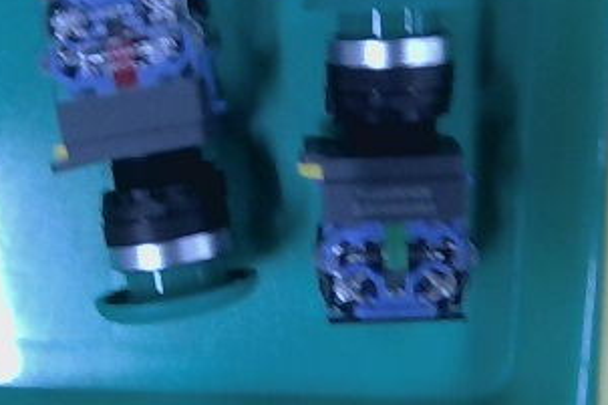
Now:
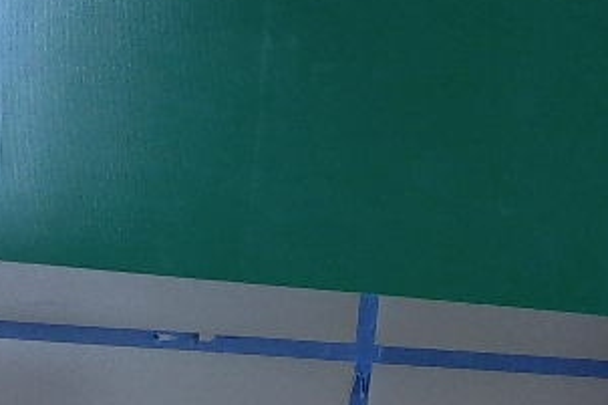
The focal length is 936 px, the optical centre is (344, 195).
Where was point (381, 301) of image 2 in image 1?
out of view
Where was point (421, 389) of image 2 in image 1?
out of view
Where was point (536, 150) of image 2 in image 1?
out of view
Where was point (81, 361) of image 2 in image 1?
out of view
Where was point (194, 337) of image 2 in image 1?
out of view
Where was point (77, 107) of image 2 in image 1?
out of view
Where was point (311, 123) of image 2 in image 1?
out of view
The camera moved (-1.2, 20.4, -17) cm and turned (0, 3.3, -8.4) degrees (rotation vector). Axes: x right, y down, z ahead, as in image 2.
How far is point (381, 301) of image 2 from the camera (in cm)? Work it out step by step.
Same point in image 1: out of view, so can't triangulate
Depth by eye ≈ 48.7 cm
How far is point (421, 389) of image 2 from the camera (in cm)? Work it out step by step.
Same point in image 1: out of view, so can't triangulate
Depth by eye ≈ 49.9 cm
